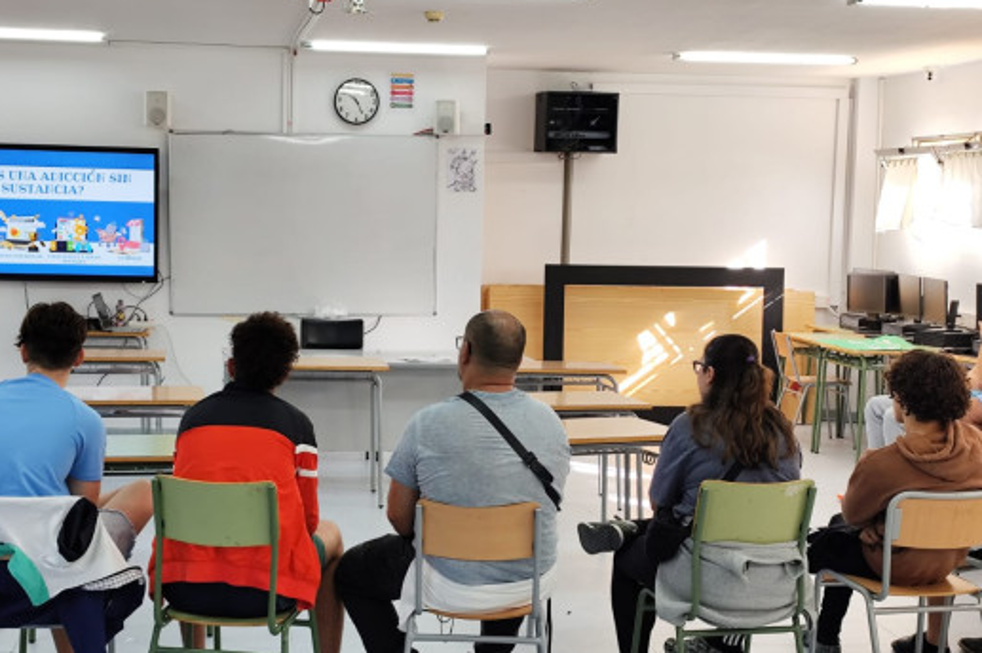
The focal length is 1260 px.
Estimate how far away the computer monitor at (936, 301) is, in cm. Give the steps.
Endpoints: (935, 278), (935, 324)
Physical size ≈ 32.2 cm
Apparent size = 324 - 278 = 46 px
Depth = focal length × physical size / apparent size = 1260 × 32.2 / 46 = 882.0 cm
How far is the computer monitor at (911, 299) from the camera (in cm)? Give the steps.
Endpoints: (910, 274), (910, 319)
Physical size ≈ 31.9 cm
Apparent size = 319 - 274 = 45 px
Depth = focal length × physical size / apparent size = 1260 × 31.9 / 45 = 893.2 cm
